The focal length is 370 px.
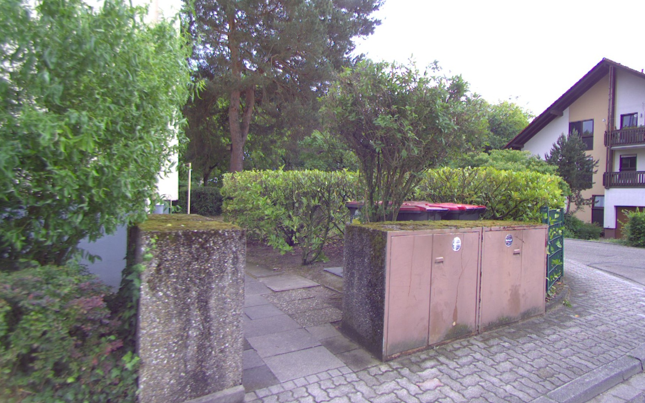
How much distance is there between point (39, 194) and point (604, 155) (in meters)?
33.3

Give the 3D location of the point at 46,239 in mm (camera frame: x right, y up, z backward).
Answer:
(-1612, -214, -2174)

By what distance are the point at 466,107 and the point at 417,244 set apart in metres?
1.54

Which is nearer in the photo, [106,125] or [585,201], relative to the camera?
[106,125]

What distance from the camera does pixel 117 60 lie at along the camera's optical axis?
8.33 feet

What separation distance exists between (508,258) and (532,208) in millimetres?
1216

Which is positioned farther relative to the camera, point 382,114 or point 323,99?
point 323,99

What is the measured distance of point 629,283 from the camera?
6213 millimetres

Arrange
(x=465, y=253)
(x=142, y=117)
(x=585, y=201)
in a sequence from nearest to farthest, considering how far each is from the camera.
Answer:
(x=142, y=117)
(x=465, y=253)
(x=585, y=201)

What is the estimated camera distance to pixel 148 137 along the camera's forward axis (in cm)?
234

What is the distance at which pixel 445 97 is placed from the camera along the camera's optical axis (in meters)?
3.89

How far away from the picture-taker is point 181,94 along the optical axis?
10.7 ft

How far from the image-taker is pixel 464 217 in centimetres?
451

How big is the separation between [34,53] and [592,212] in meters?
33.4

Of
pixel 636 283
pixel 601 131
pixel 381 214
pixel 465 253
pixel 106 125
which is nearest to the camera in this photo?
pixel 106 125

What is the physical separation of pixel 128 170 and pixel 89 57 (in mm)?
660

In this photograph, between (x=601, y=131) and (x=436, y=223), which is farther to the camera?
(x=601, y=131)

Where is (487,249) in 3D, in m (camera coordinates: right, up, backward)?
(1.73, -0.49, -3.83)

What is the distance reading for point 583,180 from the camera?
23393 mm

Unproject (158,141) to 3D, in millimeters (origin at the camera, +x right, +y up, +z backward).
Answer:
(-1247, 440, -2812)

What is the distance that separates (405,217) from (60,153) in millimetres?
3408

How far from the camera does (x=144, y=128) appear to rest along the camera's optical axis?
103 inches

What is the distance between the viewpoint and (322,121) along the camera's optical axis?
13.3ft
